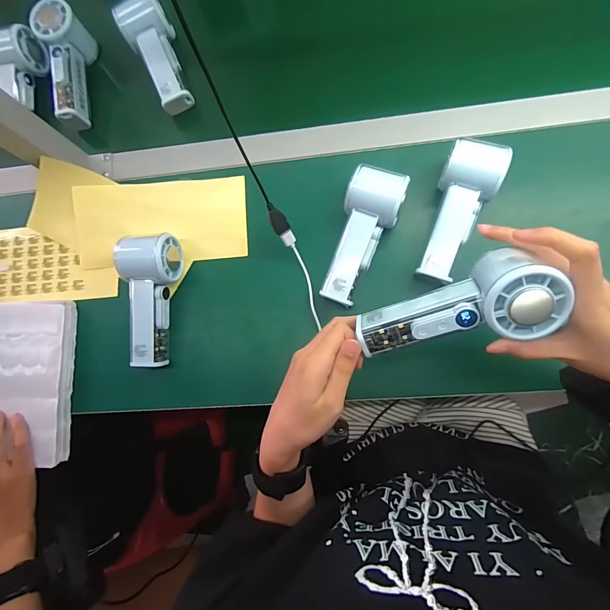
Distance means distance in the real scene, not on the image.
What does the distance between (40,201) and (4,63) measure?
8.80 inches

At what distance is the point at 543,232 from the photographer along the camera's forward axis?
23.9 centimetres

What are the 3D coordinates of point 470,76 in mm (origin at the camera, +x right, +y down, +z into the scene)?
(346, -477, 744)

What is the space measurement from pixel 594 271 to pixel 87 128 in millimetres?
606

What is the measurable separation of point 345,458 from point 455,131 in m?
0.476

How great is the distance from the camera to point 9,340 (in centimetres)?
46.2

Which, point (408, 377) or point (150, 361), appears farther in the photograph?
point (408, 377)

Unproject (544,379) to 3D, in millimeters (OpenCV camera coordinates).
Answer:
(270, 84, 399)

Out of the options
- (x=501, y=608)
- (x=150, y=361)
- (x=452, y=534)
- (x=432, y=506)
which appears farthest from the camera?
(x=150, y=361)

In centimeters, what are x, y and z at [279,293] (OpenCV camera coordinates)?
(-3.0, -1.3, 43.2)

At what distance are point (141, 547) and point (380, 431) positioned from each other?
1.928 ft

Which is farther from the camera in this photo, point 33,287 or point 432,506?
point 33,287

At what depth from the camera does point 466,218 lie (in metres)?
0.378

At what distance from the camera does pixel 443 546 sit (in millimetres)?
287

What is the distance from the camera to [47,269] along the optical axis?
1.575 feet

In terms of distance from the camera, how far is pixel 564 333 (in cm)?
25.4

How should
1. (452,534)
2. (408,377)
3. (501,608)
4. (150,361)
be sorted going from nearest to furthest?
(501,608) → (452,534) → (150,361) → (408,377)

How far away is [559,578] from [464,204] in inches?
12.68

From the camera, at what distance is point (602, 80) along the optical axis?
64.2 centimetres

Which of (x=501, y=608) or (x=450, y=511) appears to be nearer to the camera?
(x=501, y=608)

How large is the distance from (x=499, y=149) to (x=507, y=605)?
0.387 metres

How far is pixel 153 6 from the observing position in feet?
1.526

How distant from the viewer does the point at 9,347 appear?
45.9cm
